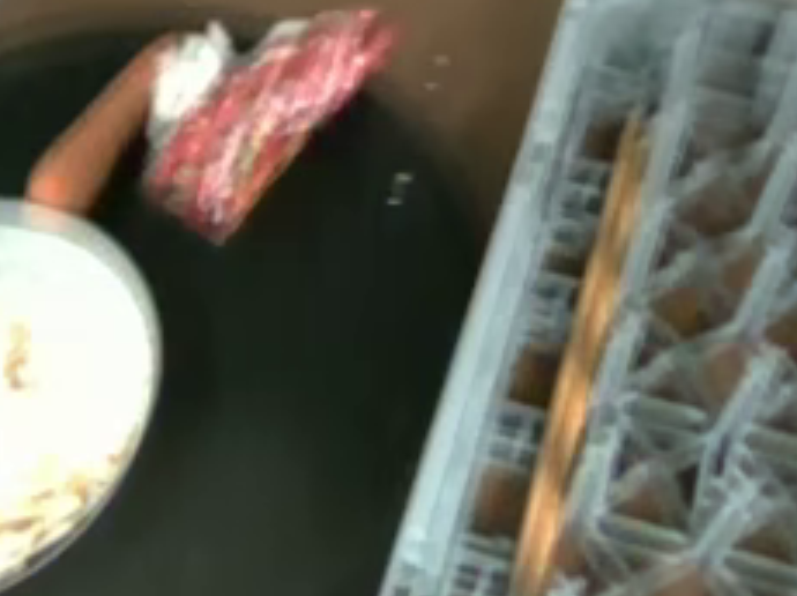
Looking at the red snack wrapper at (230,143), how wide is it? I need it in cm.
5.3cm.
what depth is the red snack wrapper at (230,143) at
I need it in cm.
56.3cm.
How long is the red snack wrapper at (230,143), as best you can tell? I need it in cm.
13.6cm.
